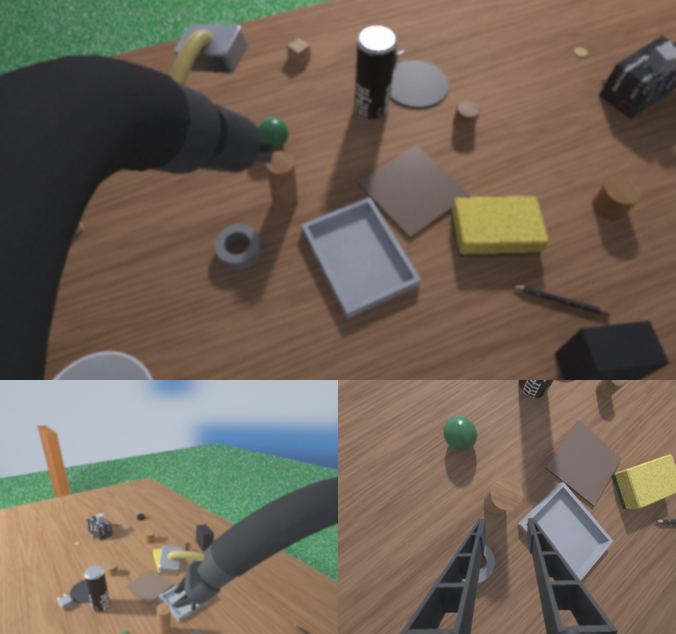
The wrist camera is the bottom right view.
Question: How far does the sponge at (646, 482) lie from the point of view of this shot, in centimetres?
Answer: 28.7cm

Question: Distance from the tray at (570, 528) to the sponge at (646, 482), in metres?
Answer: 0.151m

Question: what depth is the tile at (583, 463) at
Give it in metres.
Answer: 0.295m

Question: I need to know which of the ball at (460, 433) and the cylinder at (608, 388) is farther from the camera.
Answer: the cylinder

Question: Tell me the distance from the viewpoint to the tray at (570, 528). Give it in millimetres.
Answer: 284mm

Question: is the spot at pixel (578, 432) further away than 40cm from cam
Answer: no

